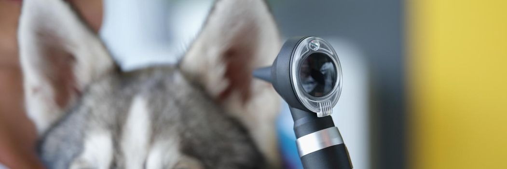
Query: Identify the one closer to the camera: the surface at (0, 118) or the clear plastic lens housing. Format: JSON
Result: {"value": "clear plastic lens housing"}
Query: Please report the distance between the lens and the otoscope lens. Report lengths in cm. Format: JSON
Result: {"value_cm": 24.3}
Query: Under 10 cm from the camera, the silver metal band on handle? Format: JSON
Result: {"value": false}
Query: please estimate depth for the surface at (327, 137)
Report lengths in cm. Format: JSON
Result: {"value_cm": 24.2}
Query: How far off is the surface at (312, 75) from whoever took this picture? Report lengths in cm. Format: JSON
Result: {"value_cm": 24.2}
